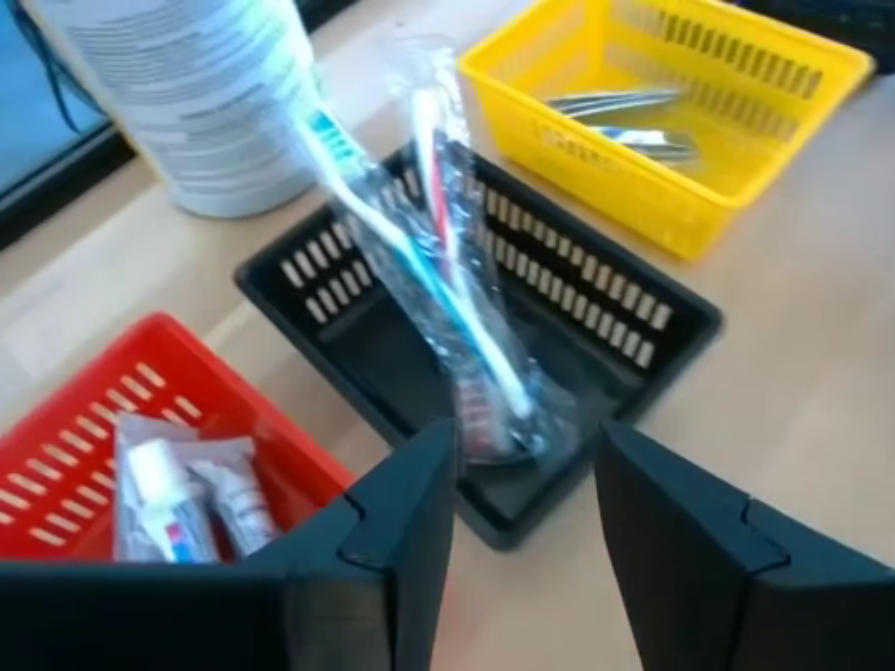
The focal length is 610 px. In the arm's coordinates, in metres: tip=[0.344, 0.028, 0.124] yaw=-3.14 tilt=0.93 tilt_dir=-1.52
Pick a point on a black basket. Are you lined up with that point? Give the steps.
Black basket: pixel (614, 327)
Where the gripper would land, going straight down: (520, 591)
Offset right in the picture ≈ 0.043 m
Offset up in the picture ≈ 0.097 m
Picture right, in the arm's axes = (cos(yaw), sin(yaw)) = (cos(-3.14), sin(-3.14)) = (-1.000, -0.002)
Picture up, in the arm's axes = (-sin(yaw), cos(yaw)) = (0.002, -1.000)
Move = offset right · picture right + offset up · picture up = 0.043 · (-1.000, -0.002) + 0.097 · (0.002, -1.000) = (-0.043, -0.097) m
Goal = tip + move = (0.344, 0.028) + (-0.043, -0.097) = (0.301, -0.069) m
Length of the move = √((-0.043)² + (-0.097)²) = 0.106 m
Lined up (within 0.02 m)? 0.106 ≥ 0.02, so no
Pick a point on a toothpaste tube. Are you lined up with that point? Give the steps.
Toothpaste tube: pixel (174, 520)
Where the gripper would land, going straight down: (520, 591)
Offset right in the picture ≈ -0.117 m
Offset up in the picture ≈ 0.016 m
Picture right, in the arm's axes = (cos(yaw), sin(yaw)) = (cos(-3.14), sin(-3.14)) = (-1.000, -0.002)
Picture up, in the arm's axes = (-sin(yaw), cos(yaw)) = (0.002, -1.000)
Move = offset right · picture right + offset up · picture up = -0.117 · (-1.000, -0.002) + 0.016 · (0.002, -1.000) = (0.117, -0.016) m
Goal = tip + move = (0.344, 0.028) + (0.117, -0.016) = (0.461, 0.012) m
Length of the move = √(0.117² + (-0.016)²) = 0.118 m
Lined up (within 0.02 m)? 0.118 ≥ 0.02, so no
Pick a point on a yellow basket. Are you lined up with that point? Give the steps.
Yellow basket: pixel (767, 75)
Where the gripper would land, going straight down: (520, 591)
Offset right in the picture ≈ 0.130 m
Offset up in the picture ≈ 0.224 m
Picture right, in the arm's axes = (cos(yaw), sin(yaw)) = (cos(-3.14), sin(-3.14)) = (-1.000, -0.002)
Picture up, in the arm's axes = (-sin(yaw), cos(yaw)) = (0.002, -1.000)
Move = offset right · picture right + offset up · picture up = 0.130 · (-1.000, -0.002) + 0.224 · (0.002, -1.000) = (-0.130, -0.224) m
Goal = tip + move = (0.344, 0.028) + (-0.130, -0.224) = (0.214, -0.196) m
Length of the move = √((-0.130)² + (-0.224)²) = 0.259 m
Lined up (within 0.02 m)? 0.259 ≥ 0.02, so no
